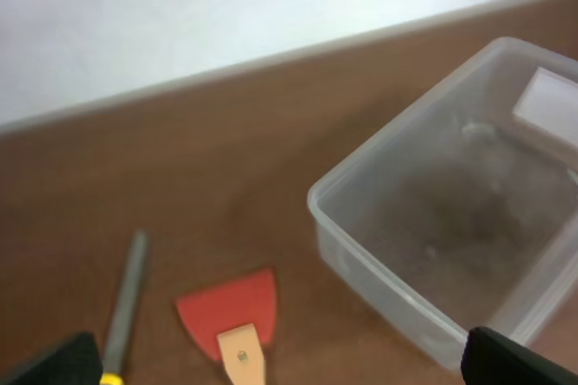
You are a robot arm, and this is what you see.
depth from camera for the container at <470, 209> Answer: Along the camera's viewing axis, the container at <470, 209> is 42 centimeters out.
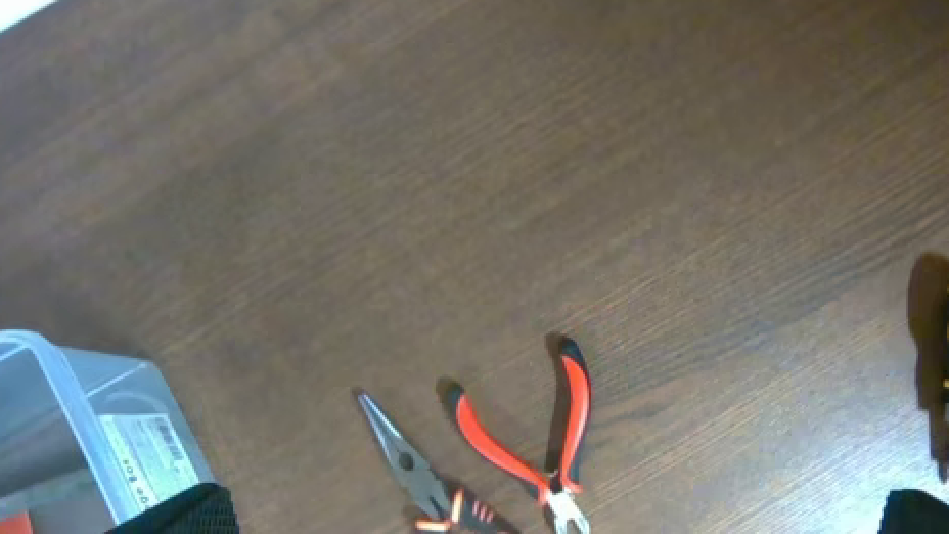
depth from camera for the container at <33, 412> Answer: Along the camera's viewing axis, the container at <33, 412> is 38 centimeters out.
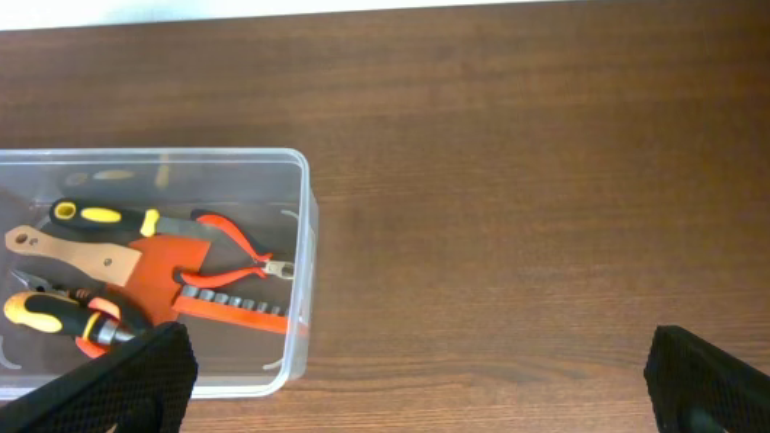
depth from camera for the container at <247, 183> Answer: Along the camera's viewing axis, the container at <247, 183> is 43 centimeters out.
